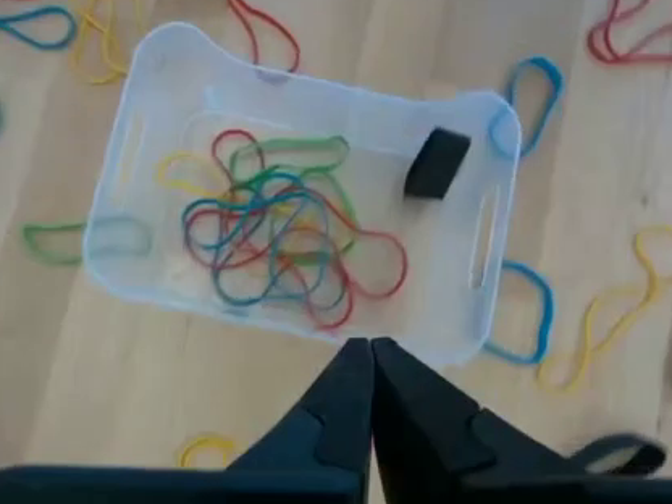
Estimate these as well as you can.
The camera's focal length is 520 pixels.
### What's the distance to pixel column 144, row 201 from the camera position? In cm, please.
32.0 centimeters

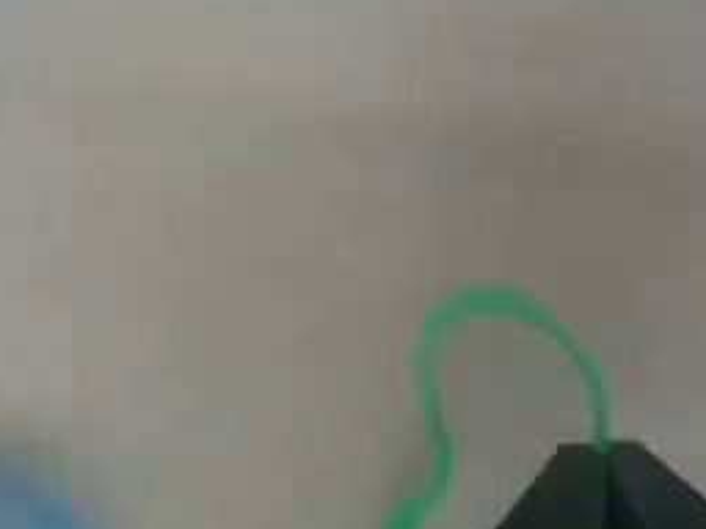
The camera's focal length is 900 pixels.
### What's the distance to pixel column 464, row 406 from the camera position? In cm, please.
12.0 centimeters

